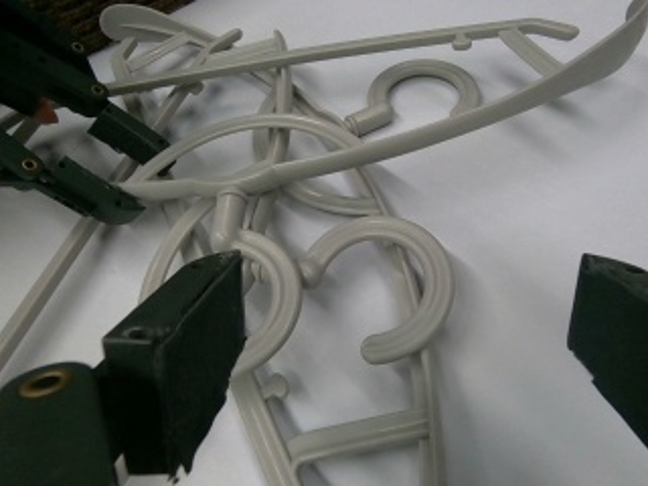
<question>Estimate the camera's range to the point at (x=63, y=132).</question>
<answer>30.6 centimetres</answer>
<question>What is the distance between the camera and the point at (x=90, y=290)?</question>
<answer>22.8 centimetres</answer>
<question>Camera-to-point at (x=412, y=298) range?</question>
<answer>18.7 centimetres</answer>
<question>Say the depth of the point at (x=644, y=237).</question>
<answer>18.4 centimetres</answer>
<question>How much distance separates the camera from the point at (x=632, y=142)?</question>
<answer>21.3 centimetres</answer>
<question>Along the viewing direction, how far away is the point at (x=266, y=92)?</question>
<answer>29.1 centimetres</answer>
